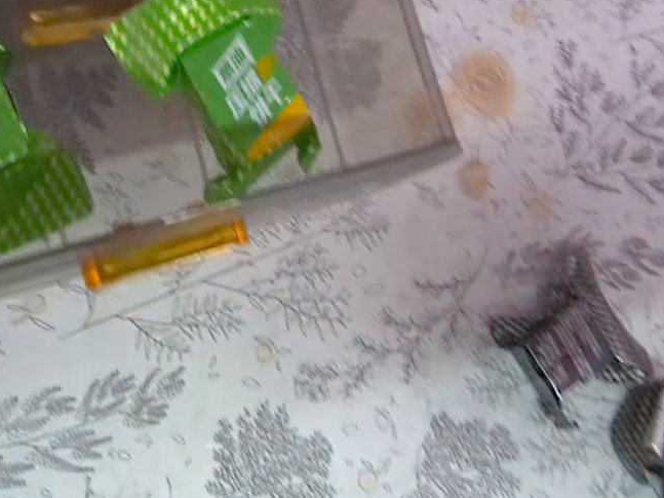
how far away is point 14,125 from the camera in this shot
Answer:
207mm
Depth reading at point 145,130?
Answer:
320mm
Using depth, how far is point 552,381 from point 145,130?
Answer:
228mm
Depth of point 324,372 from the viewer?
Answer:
333mm
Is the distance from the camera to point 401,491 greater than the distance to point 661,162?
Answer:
no
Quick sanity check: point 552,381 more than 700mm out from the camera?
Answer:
no
